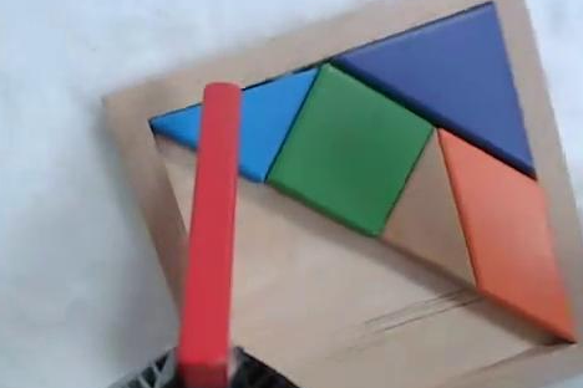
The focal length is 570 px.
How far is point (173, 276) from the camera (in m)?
0.150
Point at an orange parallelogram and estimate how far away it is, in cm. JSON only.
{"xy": [506, 230], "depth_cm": 14.9}
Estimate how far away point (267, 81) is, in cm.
14.1
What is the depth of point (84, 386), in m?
0.156
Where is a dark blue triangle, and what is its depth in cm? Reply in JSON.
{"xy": [444, 75], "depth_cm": 14.0}
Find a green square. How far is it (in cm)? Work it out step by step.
Pixel: (350, 147)
Edge pixels: (319, 210), (379, 94)
Span in pixels = sqrt((379 - 319)^2 + (210 - 94)^2) = 131 px
Actual span ≈ 3.2 cm
Distance = focal length * actual span / span in pixels = 570 * 3.2 / 131 = 13.9 cm
